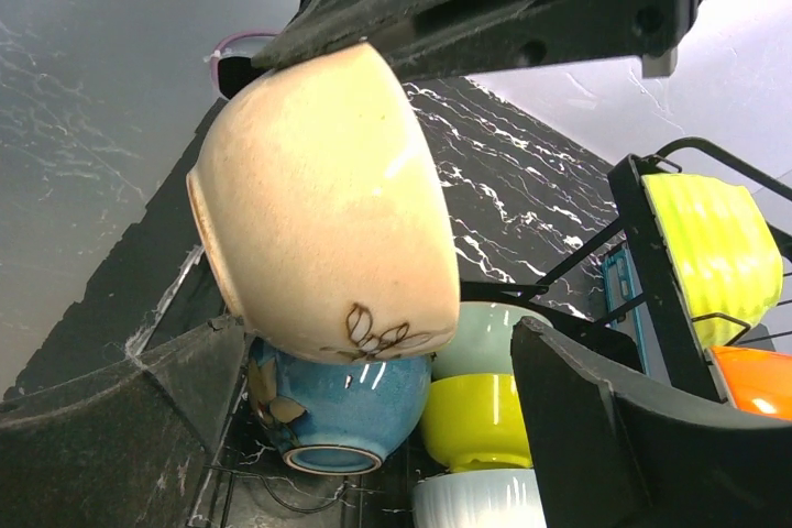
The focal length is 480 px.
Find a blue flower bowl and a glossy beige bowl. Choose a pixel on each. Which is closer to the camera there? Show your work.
Blue flower bowl: at (338, 411), depth ~ 26.5 cm
Glossy beige bowl: at (321, 217), depth ~ 12.4 cm
Depths: 12.4 < 26.5
Closer to the camera: glossy beige bowl
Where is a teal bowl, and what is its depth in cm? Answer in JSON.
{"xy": [477, 351], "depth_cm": 35.6}
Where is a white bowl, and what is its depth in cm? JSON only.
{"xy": [474, 499], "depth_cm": 28.1}
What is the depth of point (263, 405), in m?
0.281
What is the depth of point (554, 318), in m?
0.482
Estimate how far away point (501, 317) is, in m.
0.354
